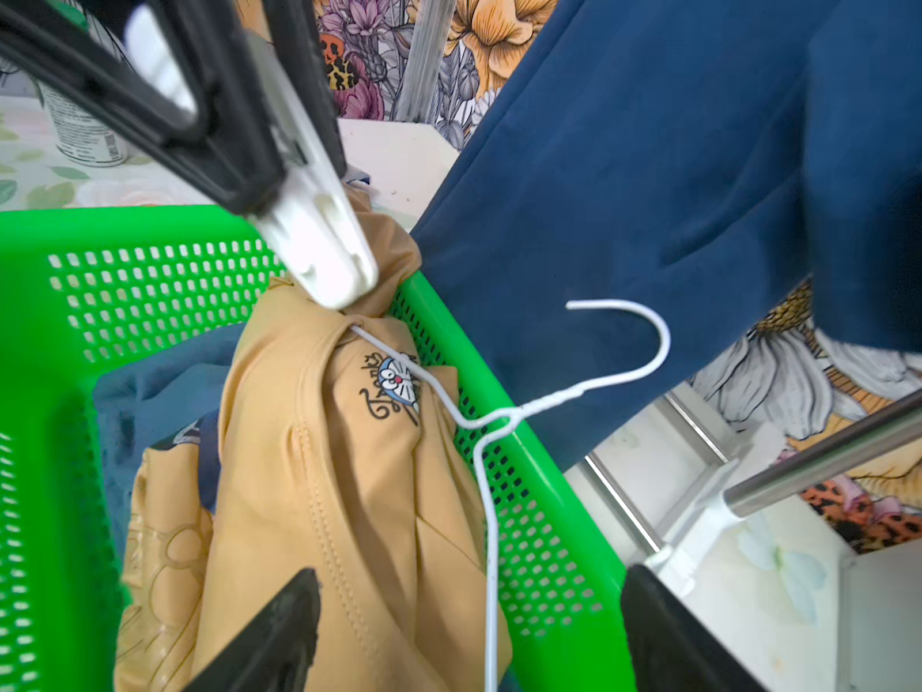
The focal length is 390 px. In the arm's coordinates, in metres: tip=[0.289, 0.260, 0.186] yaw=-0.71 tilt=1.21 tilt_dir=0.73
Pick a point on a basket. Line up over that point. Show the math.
Basket: pixel (68, 292)
Going straight down, the gripper lands at: (406, 635)
Offset right in the image ≈ -0.199 m
Offset up in the image ≈ 0.140 m
Image right, in the arm's axes = (cos(yaw), sin(yaw)) = (cos(-0.71), sin(-0.71)) = (0.758, -0.652)
Image up, in the arm's axes = (-sin(yaw), cos(yaw)) = (0.652, 0.758)
Move = offset right * image right + offset up * image up = -0.199 * (0.758, -0.652) + 0.140 * (0.652, 0.758) = (-0.060, 0.236) m
Target = tip + move = (0.289, 0.260) + (-0.060, 0.236) = (0.229, 0.496) m
Distance to move = sqrt((-0.060)^2 + 0.236^2) = 0.244 m
Lined up before the move (within 0.02 m)? 0.244 >= 0.02, so no
